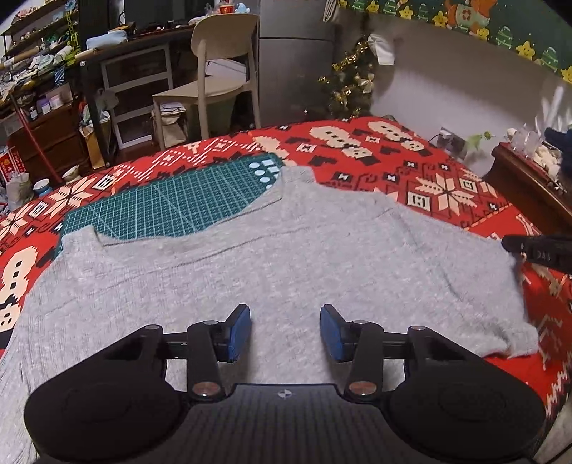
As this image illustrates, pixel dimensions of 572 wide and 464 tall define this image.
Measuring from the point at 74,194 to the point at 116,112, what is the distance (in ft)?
4.987

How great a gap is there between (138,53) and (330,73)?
3.935 ft

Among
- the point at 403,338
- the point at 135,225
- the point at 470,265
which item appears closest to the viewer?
the point at 403,338

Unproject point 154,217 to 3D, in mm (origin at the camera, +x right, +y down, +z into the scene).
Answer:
(-139, -34, 258)

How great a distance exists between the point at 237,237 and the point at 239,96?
4.763 ft

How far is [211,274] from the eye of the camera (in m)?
0.205

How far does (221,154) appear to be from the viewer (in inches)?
14.12

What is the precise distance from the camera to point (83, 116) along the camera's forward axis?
3.612 ft

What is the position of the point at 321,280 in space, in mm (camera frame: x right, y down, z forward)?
(28, 24, 204)

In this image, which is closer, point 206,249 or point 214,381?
point 214,381

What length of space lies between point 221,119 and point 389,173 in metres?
1.369

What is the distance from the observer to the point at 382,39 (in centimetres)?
96.1

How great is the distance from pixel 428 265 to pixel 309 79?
5.317 ft

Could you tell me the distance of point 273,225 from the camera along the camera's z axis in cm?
24.2

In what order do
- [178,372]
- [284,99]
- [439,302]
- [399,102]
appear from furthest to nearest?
[284,99] → [399,102] → [439,302] → [178,372]

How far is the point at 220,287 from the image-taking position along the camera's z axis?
19.8cm

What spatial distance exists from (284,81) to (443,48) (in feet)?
3.089

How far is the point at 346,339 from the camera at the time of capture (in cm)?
10.4

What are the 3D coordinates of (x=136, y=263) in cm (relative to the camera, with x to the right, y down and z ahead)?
(-13.0, 1.3, 20.6)

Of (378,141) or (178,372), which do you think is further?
(378,141)

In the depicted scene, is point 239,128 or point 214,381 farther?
point 239,128

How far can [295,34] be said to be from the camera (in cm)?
116.3

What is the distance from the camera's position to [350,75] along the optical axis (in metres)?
1.217
